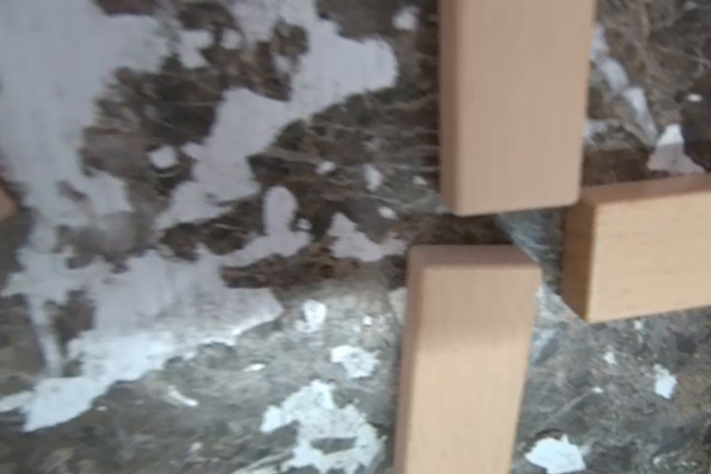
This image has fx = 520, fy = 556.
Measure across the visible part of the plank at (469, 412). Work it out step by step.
Actual span ≈ 3.2 cm
Edges: (398, 407), (517, 416)
Span in the image = sqrt((517 - 398)^2 + (416 - 407)^2) = 119 px
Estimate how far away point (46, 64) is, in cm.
10.4
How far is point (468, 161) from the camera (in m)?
0.11
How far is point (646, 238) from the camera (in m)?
0.12
